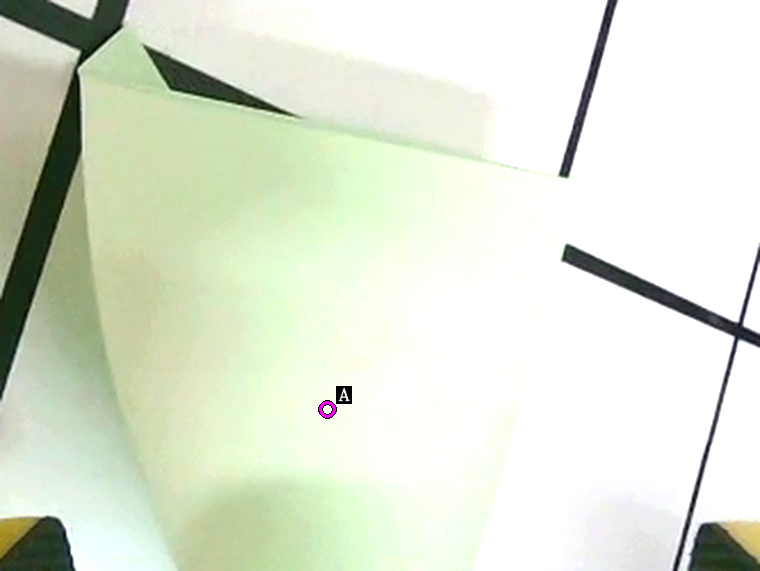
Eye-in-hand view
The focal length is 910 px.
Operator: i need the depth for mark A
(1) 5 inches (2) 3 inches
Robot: 1
